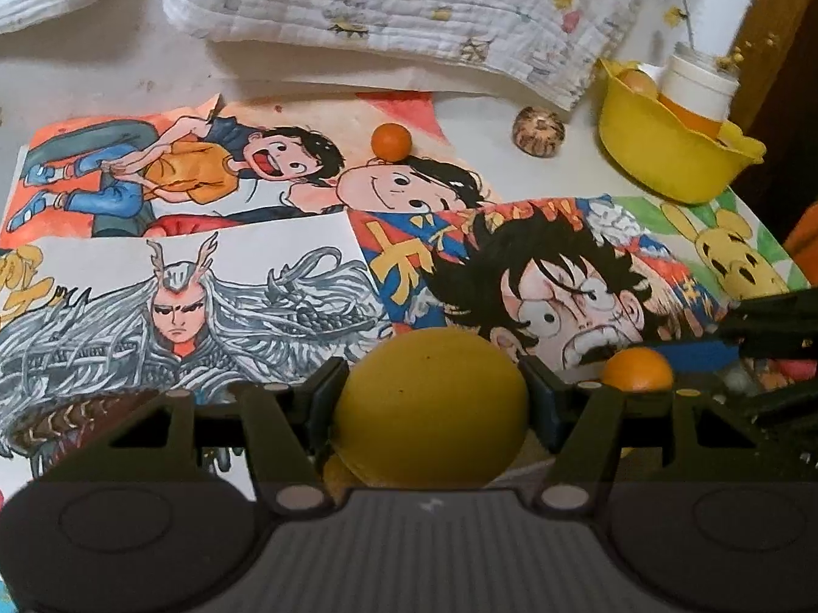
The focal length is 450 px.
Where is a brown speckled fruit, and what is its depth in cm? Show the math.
Position in the image: (538, 131)
Opposite edges: (514, 120), (561, 144)
Span in pixels = sqrt((561 - 514)^2 + (144 - 120)^2) = 53 px
Real span: about 5.2 cm
Depth = focal length * real span / span in pixels = 450 * 5.2 / 53 = 44.2 cm
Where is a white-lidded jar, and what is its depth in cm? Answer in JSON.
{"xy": [700, 84], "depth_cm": 37.8}
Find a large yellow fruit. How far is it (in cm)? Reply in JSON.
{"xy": [428, 407], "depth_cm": 11.3}
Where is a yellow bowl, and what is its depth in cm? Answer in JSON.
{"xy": [660, 151], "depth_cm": 40.6}
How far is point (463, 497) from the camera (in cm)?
5.9
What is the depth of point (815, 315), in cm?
16.5
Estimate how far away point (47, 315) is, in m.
0.164
